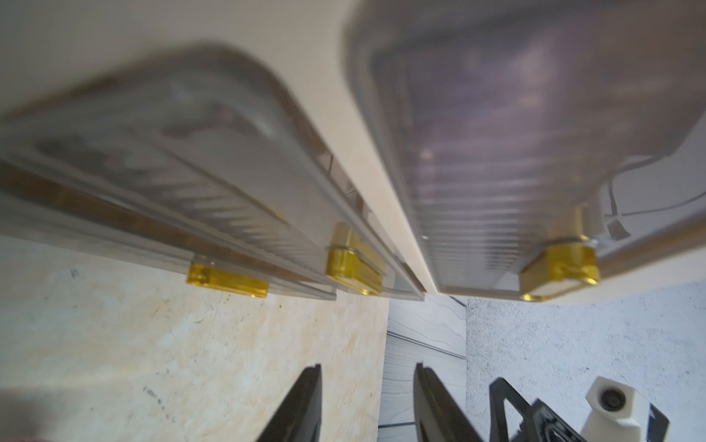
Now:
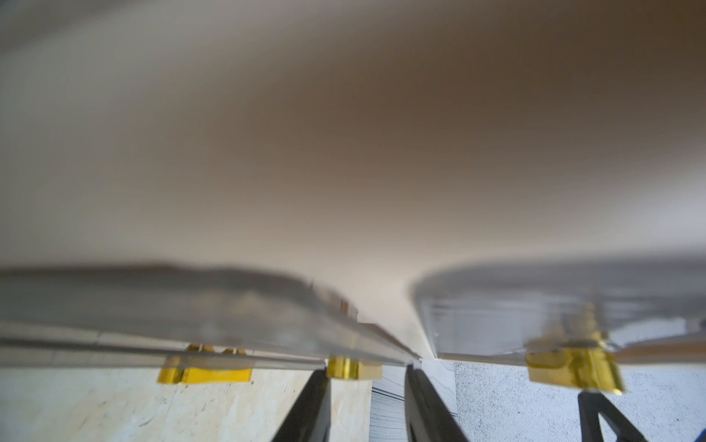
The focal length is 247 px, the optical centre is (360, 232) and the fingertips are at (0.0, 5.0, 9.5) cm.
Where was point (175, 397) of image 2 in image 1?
[219, 306]
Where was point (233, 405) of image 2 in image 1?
[265, 322]
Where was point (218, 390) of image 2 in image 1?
[253, 307]
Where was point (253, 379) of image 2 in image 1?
[281, 303]
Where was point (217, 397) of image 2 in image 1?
[252, 313]
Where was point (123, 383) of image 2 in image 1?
[180, 288]
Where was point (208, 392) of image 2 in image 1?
[244, 307]
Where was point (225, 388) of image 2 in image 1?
[258, 306]
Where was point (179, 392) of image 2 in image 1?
[222, 303]
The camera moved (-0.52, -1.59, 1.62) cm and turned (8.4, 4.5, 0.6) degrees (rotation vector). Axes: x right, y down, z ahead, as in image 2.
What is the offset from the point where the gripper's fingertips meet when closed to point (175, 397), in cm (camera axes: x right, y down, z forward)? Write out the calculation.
In image 1: (219, 306)
Lens distortion: small, but non-square pixels can throw off triangulation
Depth by eye ≈ 15.7 cm
Right of the camera ≈ -11.8 cm
Down from the camera ≈ 9.8 cm
Offset = (right, down, depth) - fingertips = (-11.8, 9.8, 15.7) - (0.0, 5.0, 9.5) = (-11.8, 4.8, 6.2) cm
Between the fingers? no
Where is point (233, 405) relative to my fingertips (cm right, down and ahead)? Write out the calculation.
In image 1: (265, 322)
Lens distortion: small, but non-square pixels can throw off triangulation
Depth by eye ≈ 20.4 cm
Right of the camera ≈ -10.5 cm
Down from the camera ≈ 13.4 cm
Offset = (right, down, depth) - fingertips = (-10.5, 13.4, 20.4) - (0.0, 5.0, 9.5) = (-10.5, 8.4, 10.9) cm
Between the fingers? no
